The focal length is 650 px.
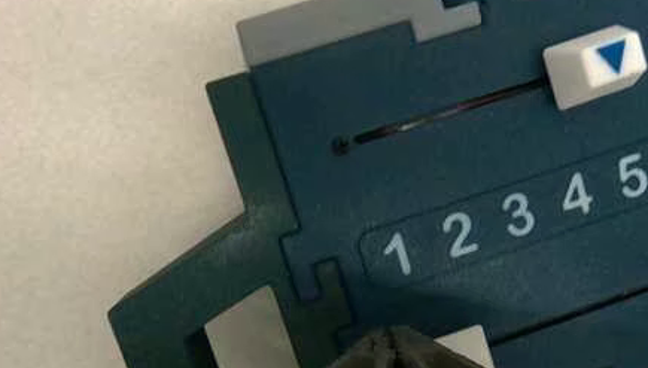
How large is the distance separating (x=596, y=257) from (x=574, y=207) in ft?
0.045

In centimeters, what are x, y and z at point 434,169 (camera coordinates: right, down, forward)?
(2.5, -0.3, 14.9)

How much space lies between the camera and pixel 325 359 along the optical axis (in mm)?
149

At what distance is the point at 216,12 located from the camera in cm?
23.1

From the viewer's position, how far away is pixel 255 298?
0.757 ft

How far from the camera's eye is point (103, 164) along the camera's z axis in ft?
0.752

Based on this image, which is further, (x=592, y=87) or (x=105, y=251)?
(x=105, y=251)

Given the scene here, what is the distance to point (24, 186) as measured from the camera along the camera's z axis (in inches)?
8.95

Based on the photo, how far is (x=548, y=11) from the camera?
15.0cm

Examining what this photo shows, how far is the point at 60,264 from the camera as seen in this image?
229 millimetres

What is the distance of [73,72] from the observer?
0.228 m

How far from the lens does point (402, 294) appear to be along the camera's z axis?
0.149m

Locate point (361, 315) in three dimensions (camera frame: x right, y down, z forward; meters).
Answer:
(0.009, 0.031, 0.148)

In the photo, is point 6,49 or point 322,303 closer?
point 322,303

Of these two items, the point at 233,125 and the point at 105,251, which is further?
the point at 105,251

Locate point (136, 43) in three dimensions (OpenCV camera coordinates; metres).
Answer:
(-0.064, -0.048, 0.229)

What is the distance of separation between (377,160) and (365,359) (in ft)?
0.169

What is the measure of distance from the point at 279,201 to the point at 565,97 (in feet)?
0.222

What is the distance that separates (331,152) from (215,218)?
0.319 feet

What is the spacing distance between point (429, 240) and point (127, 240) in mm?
125
